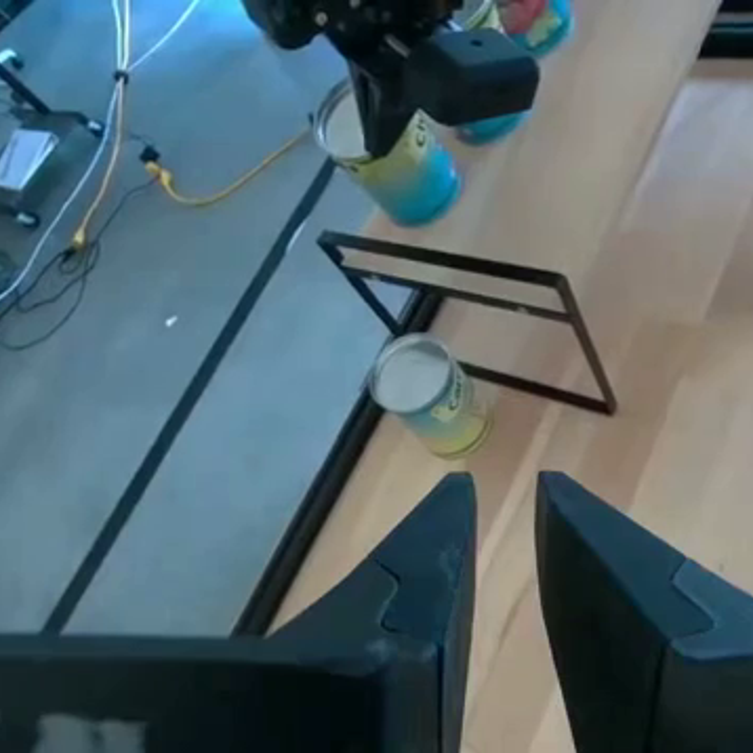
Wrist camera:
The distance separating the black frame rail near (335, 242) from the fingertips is 42.6 cm.
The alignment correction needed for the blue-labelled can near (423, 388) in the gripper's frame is 2.1 cm left and 12.2 cm down.
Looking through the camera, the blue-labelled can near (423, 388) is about 51.5 cm away.
